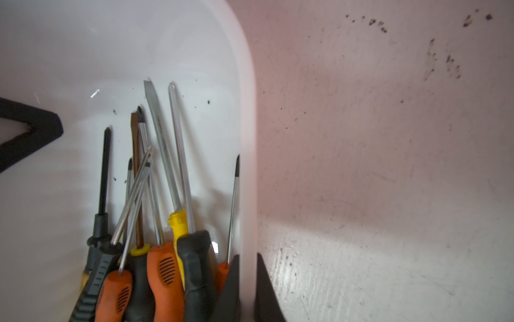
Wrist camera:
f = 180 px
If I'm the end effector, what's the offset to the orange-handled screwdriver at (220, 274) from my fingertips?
left: 22 mm; down: 34 mm; forward: 16 mm
